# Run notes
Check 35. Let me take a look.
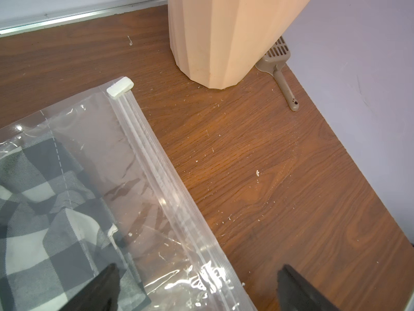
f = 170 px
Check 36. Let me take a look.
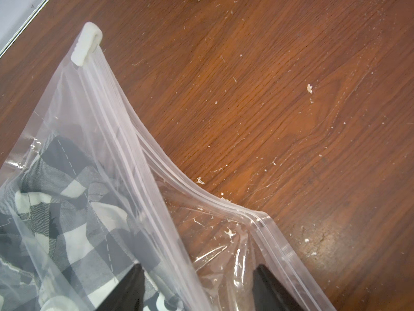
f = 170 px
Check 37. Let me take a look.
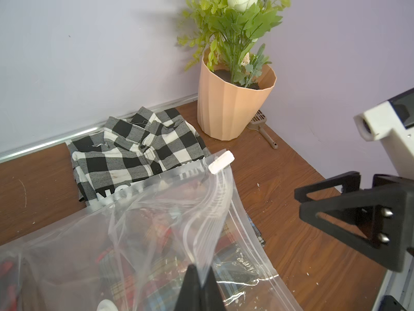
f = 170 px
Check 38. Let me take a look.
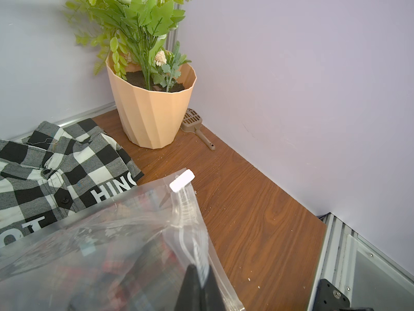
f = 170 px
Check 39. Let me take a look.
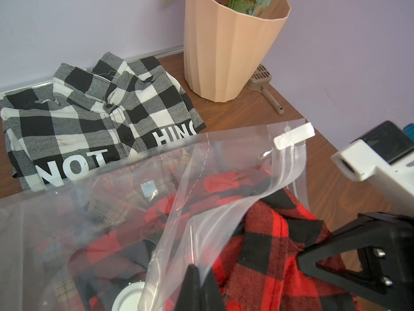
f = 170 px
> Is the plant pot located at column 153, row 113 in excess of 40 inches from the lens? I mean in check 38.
no
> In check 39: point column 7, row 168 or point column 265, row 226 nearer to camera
point column 265, row 226
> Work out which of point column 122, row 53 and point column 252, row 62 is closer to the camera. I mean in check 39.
point column 252, row 62
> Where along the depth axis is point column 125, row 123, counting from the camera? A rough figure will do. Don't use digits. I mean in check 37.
eighteen inches
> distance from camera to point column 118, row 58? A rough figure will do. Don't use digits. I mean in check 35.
eleven inches
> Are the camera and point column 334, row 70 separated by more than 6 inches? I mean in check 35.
yes
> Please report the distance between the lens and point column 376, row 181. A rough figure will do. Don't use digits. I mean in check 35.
sixteen inches
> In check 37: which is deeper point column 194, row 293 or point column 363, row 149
point column 363, row 149
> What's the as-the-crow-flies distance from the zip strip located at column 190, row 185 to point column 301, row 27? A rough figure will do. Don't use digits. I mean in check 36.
nine inches
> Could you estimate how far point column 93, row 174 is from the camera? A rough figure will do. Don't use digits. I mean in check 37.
fourteen inches
